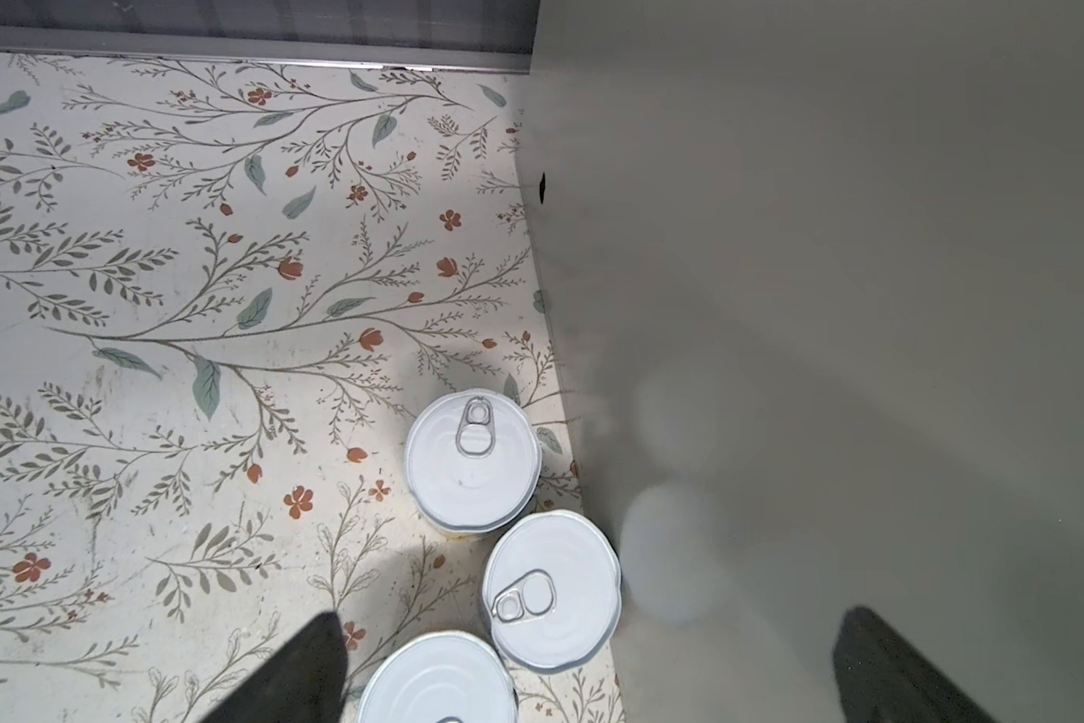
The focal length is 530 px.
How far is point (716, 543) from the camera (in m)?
0.190
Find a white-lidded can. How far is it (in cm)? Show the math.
Pixel: (552, 581)
Edge pixels: (486, 609), (620, 573)
Size in the image = sqrt((620 - 486)^2 + (609 - 573)^2) = 139 px
Real size ≈ 7.3 cm
Depth = focal length * real size / size in the image = 530 * 7.3 / 139 = 27.8 cm
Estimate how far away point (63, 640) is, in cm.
27.0
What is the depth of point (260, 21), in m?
0.444
